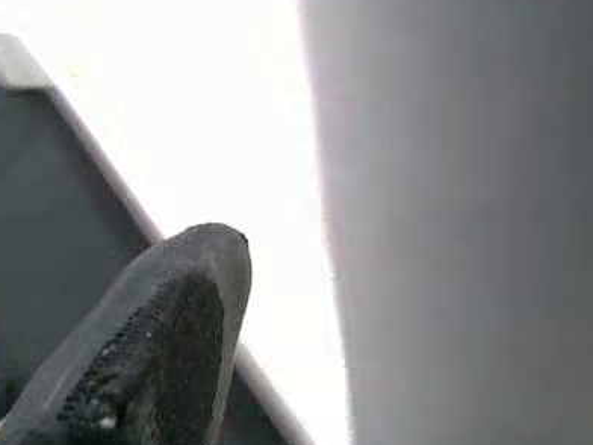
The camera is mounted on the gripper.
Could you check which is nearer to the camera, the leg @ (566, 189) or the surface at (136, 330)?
the leg @ (566, 189)
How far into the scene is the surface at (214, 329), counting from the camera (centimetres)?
8.3 cm
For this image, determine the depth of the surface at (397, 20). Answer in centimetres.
4.5 cm
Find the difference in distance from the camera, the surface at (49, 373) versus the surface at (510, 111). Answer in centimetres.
2.8 cm
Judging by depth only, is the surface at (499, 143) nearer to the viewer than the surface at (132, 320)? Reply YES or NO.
YES
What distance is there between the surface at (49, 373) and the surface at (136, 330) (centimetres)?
1.1 cm
